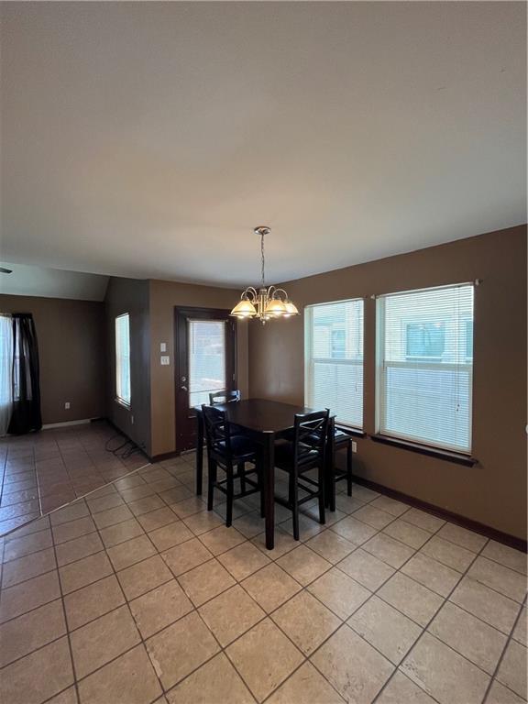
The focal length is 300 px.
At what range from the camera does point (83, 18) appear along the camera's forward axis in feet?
2.62

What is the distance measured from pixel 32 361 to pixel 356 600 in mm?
5893

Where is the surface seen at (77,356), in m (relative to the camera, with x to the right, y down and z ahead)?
(-3.64, 0.08, 5.83)

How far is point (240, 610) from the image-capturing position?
69.2 inches

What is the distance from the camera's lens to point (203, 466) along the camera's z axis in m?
3.78

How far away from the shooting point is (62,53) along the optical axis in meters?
0.90

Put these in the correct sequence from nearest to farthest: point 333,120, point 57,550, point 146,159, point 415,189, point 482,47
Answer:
point 482,47 < point 333,120 < point 146,159 < point 415,189 < point 57,550

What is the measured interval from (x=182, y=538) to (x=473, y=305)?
120 inches

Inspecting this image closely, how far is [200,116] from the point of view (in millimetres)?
1146

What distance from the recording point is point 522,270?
2.23 meters

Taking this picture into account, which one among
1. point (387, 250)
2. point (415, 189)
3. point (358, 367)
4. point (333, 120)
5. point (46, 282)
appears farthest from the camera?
point (46, 282)

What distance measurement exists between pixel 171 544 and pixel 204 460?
5.52 ft

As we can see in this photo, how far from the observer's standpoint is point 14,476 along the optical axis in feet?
11.6

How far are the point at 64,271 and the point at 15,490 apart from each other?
3.47 m

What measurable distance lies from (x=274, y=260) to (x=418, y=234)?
136cm

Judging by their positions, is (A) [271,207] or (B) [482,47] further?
(A) [271,207]

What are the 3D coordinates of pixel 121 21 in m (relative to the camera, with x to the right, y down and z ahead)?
(-0.38, -0.89, 0.81)

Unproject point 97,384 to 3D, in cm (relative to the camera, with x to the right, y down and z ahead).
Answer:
(-335, 66, 602)

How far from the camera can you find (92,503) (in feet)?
9.59

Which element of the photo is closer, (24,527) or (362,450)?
(24,527)

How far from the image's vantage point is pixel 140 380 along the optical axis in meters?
4.21

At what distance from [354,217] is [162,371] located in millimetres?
3007

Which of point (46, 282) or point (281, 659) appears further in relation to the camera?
point (46, 282)
